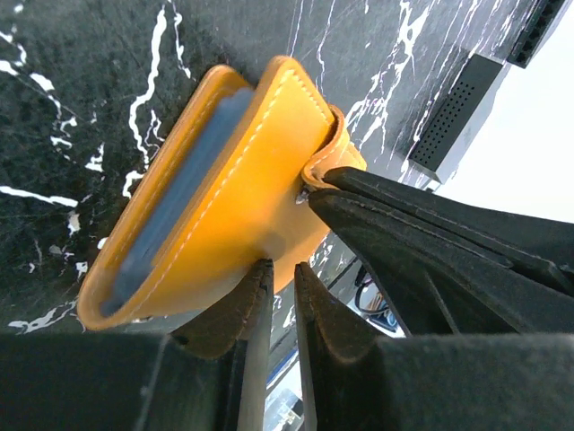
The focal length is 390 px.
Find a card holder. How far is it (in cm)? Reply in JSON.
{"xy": [216, 215], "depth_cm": 9.7}
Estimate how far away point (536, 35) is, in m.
0.465
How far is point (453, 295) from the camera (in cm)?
11.1
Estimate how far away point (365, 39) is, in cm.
14.7
